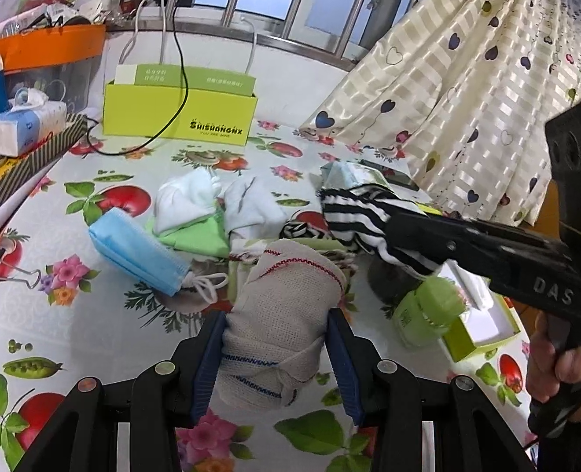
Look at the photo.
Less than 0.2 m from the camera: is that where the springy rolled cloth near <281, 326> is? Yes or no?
yes
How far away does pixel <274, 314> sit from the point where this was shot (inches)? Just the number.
4.0
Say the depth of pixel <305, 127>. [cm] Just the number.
65.5
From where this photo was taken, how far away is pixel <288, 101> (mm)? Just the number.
614
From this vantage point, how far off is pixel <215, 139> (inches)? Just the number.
17.9
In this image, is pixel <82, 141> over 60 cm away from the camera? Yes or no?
no
